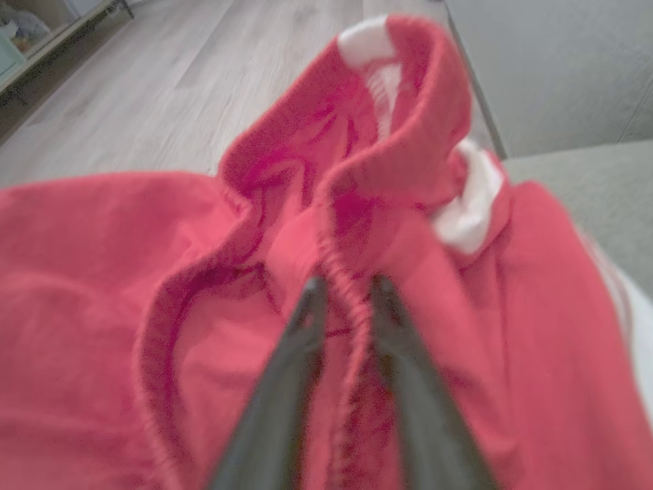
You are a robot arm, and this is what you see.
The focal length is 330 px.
Prompt: Find the depth of the spot at pixel 243,64. I need it in millimeters. Leave out the unit.
Response: 1299

Prompt: Find the depth of the spot at pixel 149,192. I need it in millimeters. Leave out the unit.
Response: 137

Prompt: Find the depth of the spot at pixel 573,81. I need it in millimeters. Leave out the unit.
Response: 345

Prompt: Find the depth of the spot at pixel 170,68. I need it in millimeters. Leave out the unit.
Response: 1464

Prompt: Find the depth of the spot at pixel 254,182. I need it in millimeters. Leave out the unit.
Response: 134

Prompt: Find the depth of the spot at pixel 551,419. I need it in millimeters. Leave out the unit.
Response: 80

